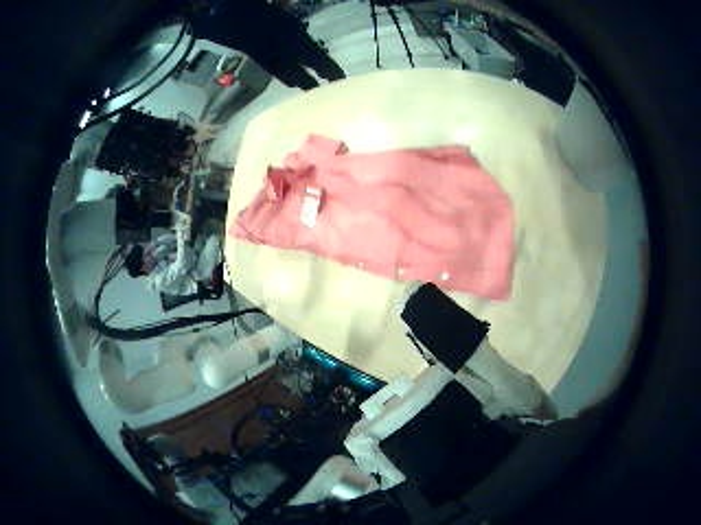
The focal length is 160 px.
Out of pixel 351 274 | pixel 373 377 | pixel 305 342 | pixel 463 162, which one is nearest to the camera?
pixel 463 162

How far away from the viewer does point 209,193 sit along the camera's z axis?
1050 mm

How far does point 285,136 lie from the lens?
0.422m

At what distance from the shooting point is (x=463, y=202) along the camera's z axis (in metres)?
0.220

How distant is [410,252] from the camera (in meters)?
0.278

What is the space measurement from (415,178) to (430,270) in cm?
15.7

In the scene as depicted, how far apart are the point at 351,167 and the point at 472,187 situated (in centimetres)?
21.1

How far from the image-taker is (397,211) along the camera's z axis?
10.85 inches

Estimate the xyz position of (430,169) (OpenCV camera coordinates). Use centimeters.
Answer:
(14.4, -14.9, 23.8)

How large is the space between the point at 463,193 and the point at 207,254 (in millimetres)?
1660

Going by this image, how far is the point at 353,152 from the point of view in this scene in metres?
0.324

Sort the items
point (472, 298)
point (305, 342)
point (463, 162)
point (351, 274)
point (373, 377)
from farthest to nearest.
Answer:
point (305, 342) > point (373, 377) > point (351, 274) > point (472, 298) > point (463, 162)

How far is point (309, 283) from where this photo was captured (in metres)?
0.411

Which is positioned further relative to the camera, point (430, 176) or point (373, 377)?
point (373, 377)

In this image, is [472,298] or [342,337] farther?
[342,337]

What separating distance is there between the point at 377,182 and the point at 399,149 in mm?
75

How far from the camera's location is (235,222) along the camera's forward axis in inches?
14.82

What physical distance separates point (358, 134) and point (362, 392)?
0.703 m

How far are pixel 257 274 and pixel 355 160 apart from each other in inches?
18.53

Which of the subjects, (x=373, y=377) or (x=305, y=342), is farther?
(x=305, y=342)

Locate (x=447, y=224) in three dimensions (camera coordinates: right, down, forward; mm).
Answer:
(171, -56, 242)

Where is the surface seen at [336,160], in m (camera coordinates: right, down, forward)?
(-0.017, -0.192, 0.297)

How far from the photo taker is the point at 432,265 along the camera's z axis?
0.850ft
